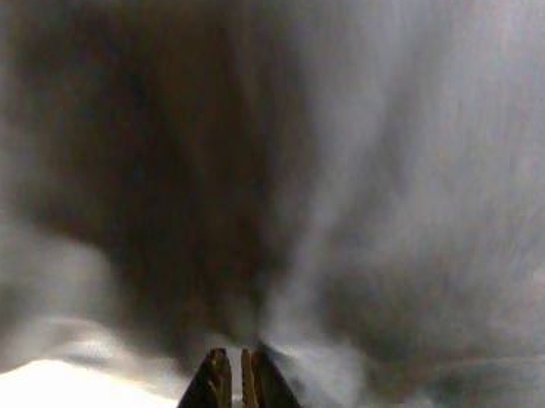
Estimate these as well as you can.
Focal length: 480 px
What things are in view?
A blurry, creased grey-to-dark sheet-like material, the dark tips of a gripper, and a bright white patch in the lower left corner.
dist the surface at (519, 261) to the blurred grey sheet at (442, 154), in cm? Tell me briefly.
They're about 2.4 cm apart.
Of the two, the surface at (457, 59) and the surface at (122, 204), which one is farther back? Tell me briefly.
The more distant is the surface at (122, 204).
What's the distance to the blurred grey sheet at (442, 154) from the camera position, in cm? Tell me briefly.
About 8.6 cm.
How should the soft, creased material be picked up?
Pinch a raised fold gently and lift slowly so it doesn't snag or slip.
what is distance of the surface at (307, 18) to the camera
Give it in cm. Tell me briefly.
Around 8.6 cm.
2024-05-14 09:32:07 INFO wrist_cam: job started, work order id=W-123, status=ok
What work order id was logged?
W-123
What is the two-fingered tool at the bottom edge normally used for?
Gripping and picking things up
